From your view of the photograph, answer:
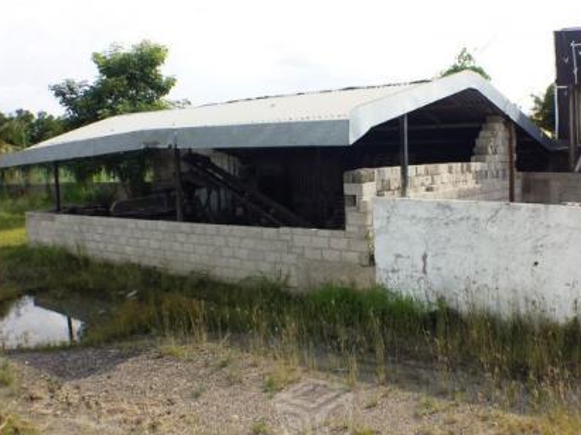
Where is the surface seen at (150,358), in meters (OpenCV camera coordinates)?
(-1.41, 1.42, 6.29)

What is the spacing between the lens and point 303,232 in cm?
801

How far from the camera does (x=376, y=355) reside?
5.85 m

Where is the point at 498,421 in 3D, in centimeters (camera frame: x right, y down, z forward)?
(145, 143, 425)

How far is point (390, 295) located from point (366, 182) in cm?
139

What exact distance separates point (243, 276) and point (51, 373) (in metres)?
3.28

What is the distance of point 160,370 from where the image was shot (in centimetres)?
591

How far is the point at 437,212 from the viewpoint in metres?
6.63

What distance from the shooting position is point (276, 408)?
4.85 m

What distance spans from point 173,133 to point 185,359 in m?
3.70

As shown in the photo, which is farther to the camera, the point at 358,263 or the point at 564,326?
the point at 358,263

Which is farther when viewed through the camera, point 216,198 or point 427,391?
point 216,198

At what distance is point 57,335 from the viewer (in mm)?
7902

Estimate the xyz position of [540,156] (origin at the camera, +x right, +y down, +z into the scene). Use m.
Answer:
(5.34, -1.31, 13.01)

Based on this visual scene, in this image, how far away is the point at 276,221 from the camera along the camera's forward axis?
10.4 metres

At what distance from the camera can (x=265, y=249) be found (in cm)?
851

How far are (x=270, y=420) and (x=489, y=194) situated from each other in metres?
6.85

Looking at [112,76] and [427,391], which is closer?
[427,391]

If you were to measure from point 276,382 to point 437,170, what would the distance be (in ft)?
15.3

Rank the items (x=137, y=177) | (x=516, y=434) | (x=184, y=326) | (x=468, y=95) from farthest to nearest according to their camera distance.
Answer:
(x=137, y=177) → (x=468, y=95) → (x=184, y=326) → (x=516, y=434)

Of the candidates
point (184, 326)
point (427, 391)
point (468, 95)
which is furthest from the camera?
point (468, 95)

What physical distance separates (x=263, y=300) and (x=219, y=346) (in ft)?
4.91

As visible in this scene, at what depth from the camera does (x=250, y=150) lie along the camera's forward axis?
44.6 feet
